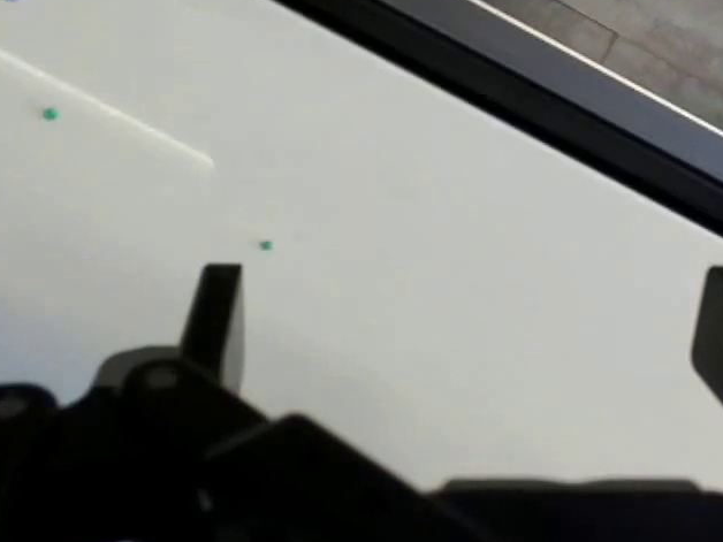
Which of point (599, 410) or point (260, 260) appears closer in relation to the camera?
point (260, 260)

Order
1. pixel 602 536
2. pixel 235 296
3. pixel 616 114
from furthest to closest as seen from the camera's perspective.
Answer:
pixel 616 114 → pixel 235 296 → pixel 602 536

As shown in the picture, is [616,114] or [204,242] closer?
[204,242]

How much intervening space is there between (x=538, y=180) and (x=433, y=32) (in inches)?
3.14

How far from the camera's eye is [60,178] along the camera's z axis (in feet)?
0.960

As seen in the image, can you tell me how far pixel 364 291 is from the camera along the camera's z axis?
313mm

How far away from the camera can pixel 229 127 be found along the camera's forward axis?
0.965 ft

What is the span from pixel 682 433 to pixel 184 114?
0.733ft

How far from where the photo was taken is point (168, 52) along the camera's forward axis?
0.286 metres

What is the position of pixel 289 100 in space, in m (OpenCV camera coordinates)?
(-0.026, -0.060, 0.294)

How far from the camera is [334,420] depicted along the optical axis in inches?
12.74

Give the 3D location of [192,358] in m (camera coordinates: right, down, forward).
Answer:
(-0.025, 0.013, 0.124)

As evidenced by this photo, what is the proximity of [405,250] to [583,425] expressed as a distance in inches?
3.83

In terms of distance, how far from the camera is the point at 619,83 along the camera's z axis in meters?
0.353

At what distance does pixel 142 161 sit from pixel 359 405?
121mm

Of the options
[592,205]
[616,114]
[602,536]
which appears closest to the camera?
[602,536]

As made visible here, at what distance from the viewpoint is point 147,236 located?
30.1cm

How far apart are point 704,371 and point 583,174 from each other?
0.158m

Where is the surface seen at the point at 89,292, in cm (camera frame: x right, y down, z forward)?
(-9.9, 0.8, 30.3)

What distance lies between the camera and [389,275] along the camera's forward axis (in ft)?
1.024

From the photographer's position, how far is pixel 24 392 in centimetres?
10.9

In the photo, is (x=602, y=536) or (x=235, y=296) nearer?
(x=602, y=536)

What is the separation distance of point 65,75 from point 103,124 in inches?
0.84
